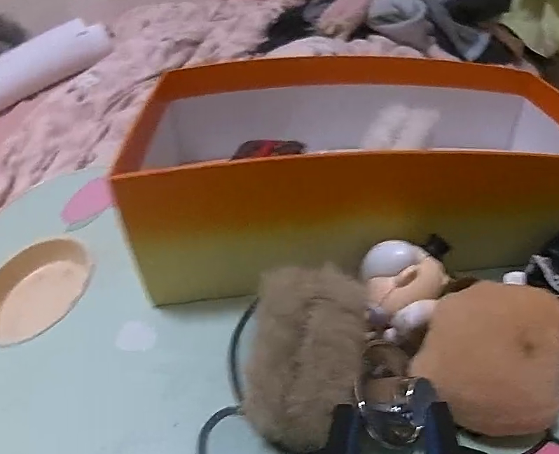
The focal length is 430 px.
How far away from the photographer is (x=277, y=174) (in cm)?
14.4

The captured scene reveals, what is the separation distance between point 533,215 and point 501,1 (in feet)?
2.892

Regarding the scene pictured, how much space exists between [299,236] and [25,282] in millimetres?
165

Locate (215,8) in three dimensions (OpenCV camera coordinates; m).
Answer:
(-0.198, -0.574, 1.032)

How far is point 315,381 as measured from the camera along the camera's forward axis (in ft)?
0.370

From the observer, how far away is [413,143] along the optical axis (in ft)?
0.684

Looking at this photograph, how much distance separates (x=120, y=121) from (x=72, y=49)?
1.690 feet

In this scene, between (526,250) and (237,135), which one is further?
(237,135)

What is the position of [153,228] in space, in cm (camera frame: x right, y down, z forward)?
(-4.6, -0.1, 15.3)

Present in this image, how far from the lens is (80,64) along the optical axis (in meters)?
0.920

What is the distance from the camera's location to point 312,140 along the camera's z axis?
0.264 metres

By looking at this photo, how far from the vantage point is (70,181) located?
282 mm

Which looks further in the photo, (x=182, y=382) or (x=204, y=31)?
(x=204, y=31)

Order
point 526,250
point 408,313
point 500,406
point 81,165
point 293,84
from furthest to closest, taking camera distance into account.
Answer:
point 81,165 → point 293,84 → point 526,250 → point 408,313 → point 500,406

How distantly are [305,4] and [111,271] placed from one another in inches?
37.18

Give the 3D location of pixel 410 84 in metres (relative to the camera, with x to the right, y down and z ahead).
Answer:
(0.074, -0.089, 0.247)

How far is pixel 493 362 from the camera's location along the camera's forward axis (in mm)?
110

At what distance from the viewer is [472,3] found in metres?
0.786

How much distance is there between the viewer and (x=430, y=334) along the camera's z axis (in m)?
0.128

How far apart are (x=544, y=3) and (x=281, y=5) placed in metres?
0.624

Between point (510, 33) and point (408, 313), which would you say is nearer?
point (408, 313)

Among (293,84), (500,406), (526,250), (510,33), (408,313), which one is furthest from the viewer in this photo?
(510,33)

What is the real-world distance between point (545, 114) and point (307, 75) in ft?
0.481
